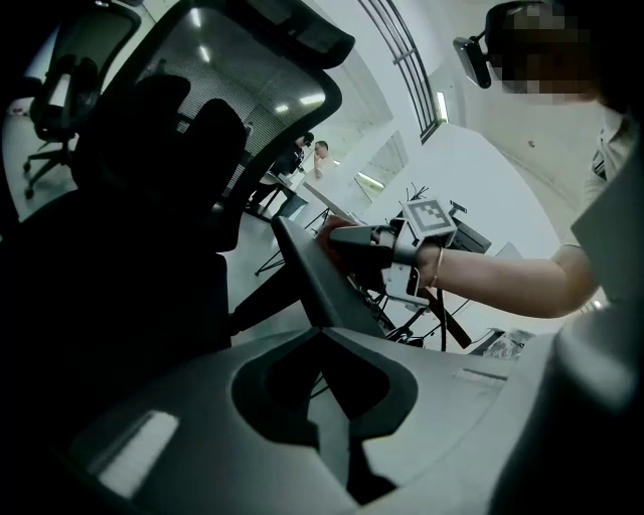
**Question:** How far does the camera sit from the spot at (302, 149)? Give it in feet.
**Answer:** 6.7 feet.

**Question:** Is the spot at (428, 326) nearer the camera than the spot at (348, 133), or is it the reverse?
**Answer:** The spot at (428, 326).

**Question:** From where this photo was taken, how far away is the spot at (451, 192)? Give it in feet.
**Answer:** 5.7 feet.

